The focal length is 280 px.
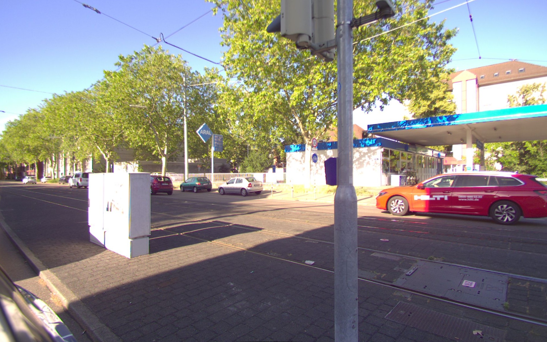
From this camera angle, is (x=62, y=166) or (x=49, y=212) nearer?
(x=49, y=212)

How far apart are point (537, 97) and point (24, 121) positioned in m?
95.7

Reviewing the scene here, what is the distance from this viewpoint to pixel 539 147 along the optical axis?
36188 millimetres

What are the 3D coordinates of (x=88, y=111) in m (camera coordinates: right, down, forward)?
(-24.50, -7.67, 38.49)

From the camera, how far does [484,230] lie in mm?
6741

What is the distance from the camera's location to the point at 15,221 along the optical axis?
29.5 feet

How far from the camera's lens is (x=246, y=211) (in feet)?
34.6

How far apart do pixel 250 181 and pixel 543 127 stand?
2210 cm

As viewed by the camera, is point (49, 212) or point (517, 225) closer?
point (517, 225)

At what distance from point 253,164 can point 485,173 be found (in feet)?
84.1

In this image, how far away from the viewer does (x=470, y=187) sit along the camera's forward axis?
829 centimetres

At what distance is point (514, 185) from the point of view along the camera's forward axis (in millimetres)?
7808

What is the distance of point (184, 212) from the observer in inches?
418

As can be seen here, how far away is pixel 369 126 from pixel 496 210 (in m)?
16.0

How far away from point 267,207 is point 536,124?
21187 mm

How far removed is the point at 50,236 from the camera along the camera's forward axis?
260 inches

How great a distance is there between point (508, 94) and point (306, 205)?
160 ft

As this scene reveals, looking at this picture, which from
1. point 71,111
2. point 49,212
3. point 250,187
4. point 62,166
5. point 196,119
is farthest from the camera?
point 62,166

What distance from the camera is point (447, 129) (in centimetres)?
2176

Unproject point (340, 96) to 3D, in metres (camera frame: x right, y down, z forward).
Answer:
(0.48, -0.48, 1.93)

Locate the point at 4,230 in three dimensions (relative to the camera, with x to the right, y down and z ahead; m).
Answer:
(-7.05, 1.57, 7.56)

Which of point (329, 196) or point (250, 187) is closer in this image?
point (329, 196)

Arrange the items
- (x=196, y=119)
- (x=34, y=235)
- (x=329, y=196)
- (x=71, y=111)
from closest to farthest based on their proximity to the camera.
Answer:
(x=34, y=235) < (x=329, y=196) < (x=196, y=119) < (x=71, y=111)
